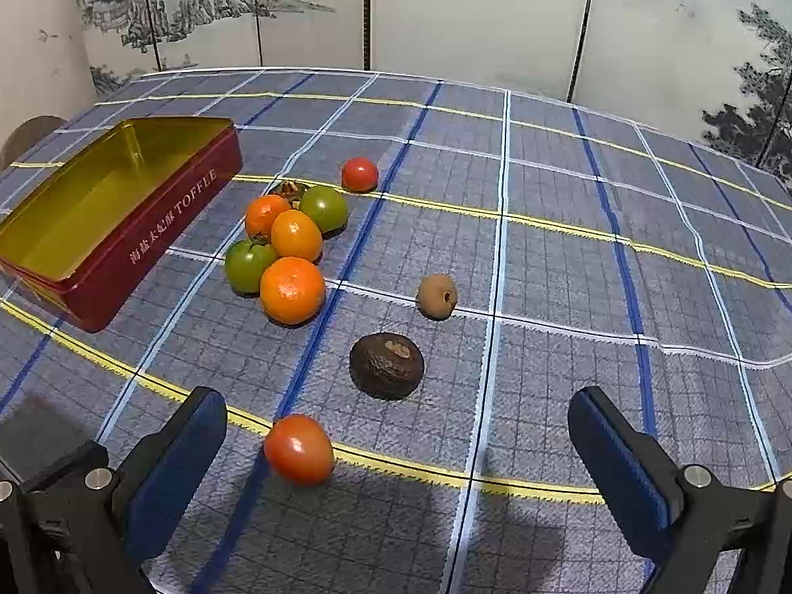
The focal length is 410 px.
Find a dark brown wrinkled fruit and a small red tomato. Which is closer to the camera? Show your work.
Dark brown wrinkled fruit: pixel (386, 366), depth ≈ 19.7 cm
Small red tomato: pixel (298, 447), depth ≈ 16.5 cm
Comparison: 16.5 < 19.7
Closer to the camera: small red tomato
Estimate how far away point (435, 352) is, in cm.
23.6
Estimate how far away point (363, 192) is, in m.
0.35
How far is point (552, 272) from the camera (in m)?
0.29
